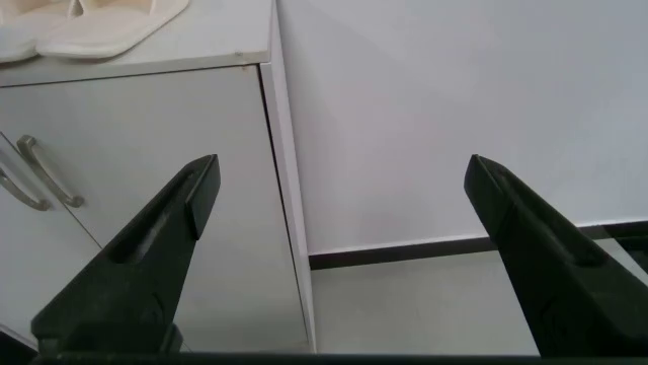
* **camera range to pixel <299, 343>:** 66.2 cm
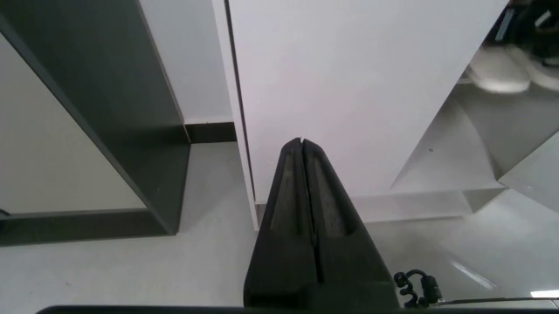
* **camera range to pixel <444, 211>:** 50.0 cm
